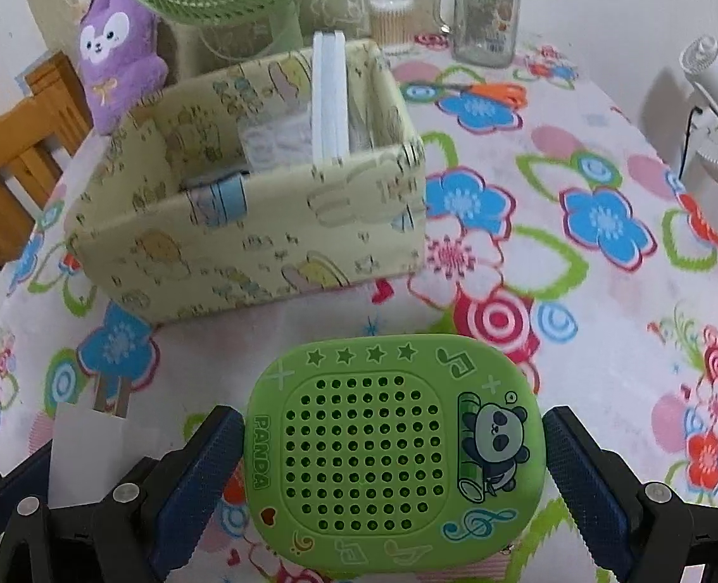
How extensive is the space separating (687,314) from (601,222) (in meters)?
0.095

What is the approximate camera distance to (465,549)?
0.088m

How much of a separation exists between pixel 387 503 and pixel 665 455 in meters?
0.178

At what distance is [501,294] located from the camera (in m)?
0.228

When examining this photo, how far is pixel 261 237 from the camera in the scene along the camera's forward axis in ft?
0.624

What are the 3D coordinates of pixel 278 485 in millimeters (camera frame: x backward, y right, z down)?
(-103, -25, 56)

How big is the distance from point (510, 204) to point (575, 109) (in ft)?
0.608

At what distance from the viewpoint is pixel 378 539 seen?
9.3cm

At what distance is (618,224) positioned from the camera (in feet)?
0.808

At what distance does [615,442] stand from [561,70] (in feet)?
1.446

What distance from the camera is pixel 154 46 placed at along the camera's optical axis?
390mm

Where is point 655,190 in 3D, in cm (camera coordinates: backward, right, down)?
(-26.2, 25.8, -9.3)

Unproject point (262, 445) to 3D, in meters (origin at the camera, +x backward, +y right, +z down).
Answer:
(-0.109, -0.030, 0.046)

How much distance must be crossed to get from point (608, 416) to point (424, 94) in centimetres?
34.1

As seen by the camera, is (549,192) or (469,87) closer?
(549,192)

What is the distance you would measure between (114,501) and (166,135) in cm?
29.2

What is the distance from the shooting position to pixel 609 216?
0.251 m

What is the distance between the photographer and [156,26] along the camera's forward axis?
37.3cm

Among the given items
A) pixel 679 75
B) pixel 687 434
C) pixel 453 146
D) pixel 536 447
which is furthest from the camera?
pixel 679 75

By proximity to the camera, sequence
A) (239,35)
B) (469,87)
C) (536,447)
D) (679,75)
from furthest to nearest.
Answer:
(679,75) → (239,35) → (469,87) → (536,447)

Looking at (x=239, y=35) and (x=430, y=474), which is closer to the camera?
(x=430, y=474)

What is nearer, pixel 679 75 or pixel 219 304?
pixel 219 304

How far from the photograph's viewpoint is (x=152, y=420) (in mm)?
212
